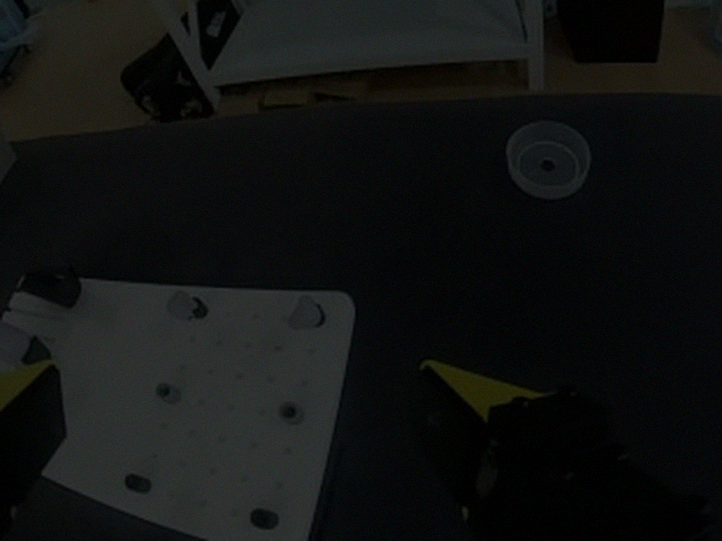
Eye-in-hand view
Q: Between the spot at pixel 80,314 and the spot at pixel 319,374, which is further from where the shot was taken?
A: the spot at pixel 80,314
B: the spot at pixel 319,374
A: A
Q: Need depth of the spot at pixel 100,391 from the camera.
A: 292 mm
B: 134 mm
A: A
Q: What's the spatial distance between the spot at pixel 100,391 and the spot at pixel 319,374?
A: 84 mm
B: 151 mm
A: B
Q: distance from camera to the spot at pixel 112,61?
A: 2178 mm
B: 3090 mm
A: A
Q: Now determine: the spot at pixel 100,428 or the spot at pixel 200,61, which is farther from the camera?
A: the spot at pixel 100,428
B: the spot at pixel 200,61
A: B
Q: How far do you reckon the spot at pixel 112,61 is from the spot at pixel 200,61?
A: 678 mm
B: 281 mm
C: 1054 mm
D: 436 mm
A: C
